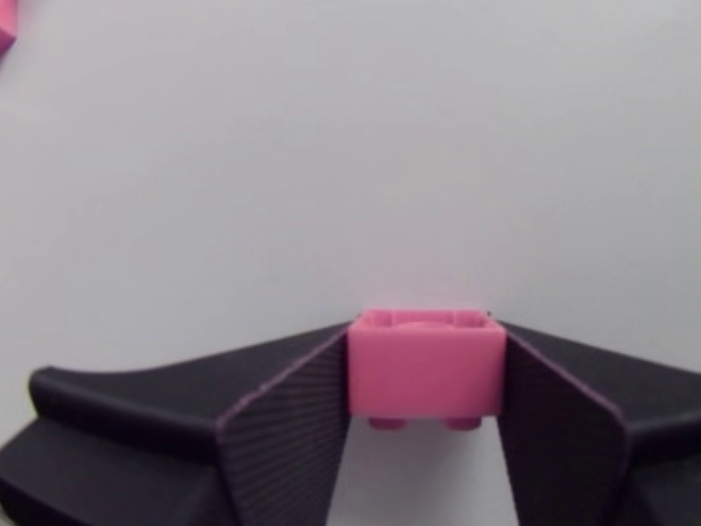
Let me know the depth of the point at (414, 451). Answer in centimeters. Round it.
about 12cm
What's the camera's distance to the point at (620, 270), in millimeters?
about 107mm
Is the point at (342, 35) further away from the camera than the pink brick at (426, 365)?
yes
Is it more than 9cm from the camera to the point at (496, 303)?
yes
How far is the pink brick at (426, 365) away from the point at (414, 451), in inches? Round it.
about 2in
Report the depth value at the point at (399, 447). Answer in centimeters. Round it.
about 12cm
